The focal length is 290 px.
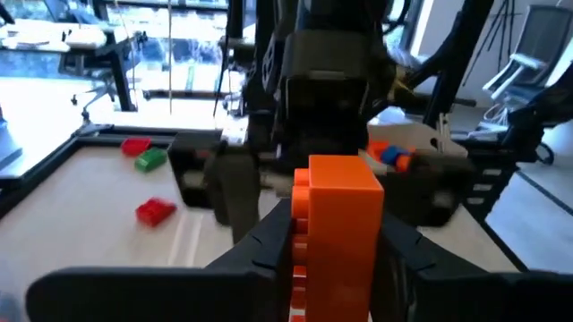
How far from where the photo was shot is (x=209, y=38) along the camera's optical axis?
122.68 inches

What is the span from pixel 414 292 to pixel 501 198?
7.718ft

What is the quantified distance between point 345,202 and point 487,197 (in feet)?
2.59

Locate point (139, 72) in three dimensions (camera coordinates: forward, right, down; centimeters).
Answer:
(310.3, -161.7, -98.2)

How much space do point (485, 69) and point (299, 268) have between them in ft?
11.89

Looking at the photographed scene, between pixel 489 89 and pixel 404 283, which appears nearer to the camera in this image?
pixel 404 283

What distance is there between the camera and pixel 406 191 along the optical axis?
0.517ft

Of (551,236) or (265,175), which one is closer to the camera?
(265,175)

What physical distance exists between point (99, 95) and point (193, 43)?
108.6 cm

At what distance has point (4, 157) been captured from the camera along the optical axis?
6.562 ft

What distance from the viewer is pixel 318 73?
0.494 feet

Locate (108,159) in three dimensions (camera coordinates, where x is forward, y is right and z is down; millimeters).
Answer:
(549, -344, -8)

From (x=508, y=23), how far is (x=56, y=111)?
170.32 inches

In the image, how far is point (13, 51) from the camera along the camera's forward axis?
4.919ft

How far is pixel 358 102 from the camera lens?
16.4cm

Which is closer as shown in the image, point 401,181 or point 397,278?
point 397,278

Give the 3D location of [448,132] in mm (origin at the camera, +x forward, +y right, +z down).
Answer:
(581, 320, -63)

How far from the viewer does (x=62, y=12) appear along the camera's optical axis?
2.39 metres

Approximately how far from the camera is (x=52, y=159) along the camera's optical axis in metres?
0.51

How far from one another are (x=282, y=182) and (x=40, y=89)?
12.551 ft

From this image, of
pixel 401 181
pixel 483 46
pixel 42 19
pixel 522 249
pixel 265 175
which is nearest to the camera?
pixel 401 181

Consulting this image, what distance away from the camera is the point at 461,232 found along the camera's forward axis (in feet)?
1.49

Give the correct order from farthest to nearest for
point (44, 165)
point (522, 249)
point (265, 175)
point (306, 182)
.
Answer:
point (522, 249) > point (44, 165) > point (265, 175) > point (306, 182)
